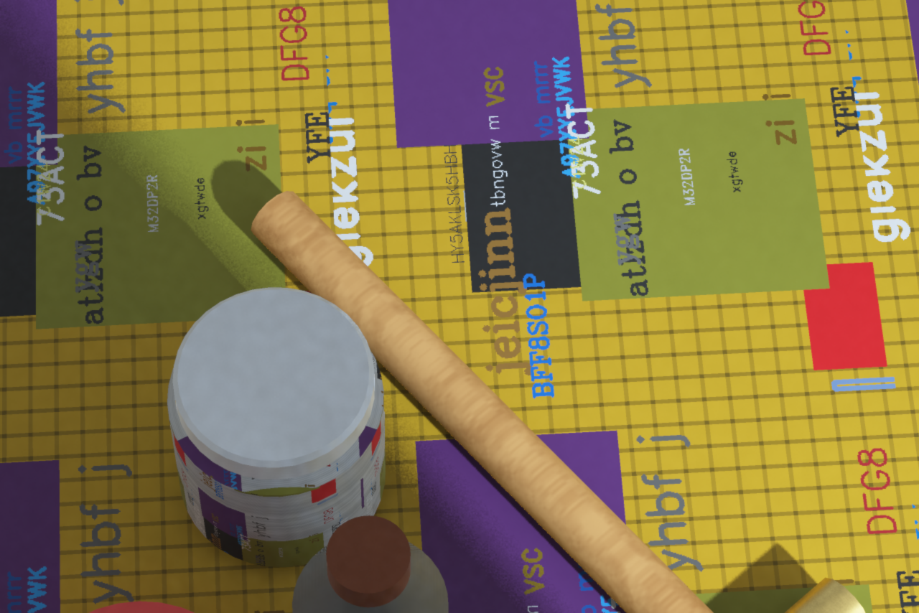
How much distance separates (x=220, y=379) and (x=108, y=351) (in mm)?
126

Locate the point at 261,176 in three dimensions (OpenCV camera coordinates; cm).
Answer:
(-8.5, -5.6, 138.5)

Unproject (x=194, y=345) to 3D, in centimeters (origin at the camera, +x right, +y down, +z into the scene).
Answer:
(-10.2, 1.5, 123.9)

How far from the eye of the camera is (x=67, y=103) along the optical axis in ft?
4.599

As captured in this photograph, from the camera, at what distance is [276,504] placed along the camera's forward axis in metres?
1.240

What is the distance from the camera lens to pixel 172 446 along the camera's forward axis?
132.5 centimetres

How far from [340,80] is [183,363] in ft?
0.715

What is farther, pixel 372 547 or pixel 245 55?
pixel 245 55

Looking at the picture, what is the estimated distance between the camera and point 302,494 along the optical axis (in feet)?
4.051

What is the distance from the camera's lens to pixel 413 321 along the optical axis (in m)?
1.327

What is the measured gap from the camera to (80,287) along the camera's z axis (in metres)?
1.359

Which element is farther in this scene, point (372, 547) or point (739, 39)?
point (739, 39)

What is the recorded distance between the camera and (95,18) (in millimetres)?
1422

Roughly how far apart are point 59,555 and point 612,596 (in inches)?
8.85

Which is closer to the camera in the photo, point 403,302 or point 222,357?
point 222,357

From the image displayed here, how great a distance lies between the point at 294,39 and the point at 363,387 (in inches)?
9.50

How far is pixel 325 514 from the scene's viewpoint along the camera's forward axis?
1.259 m

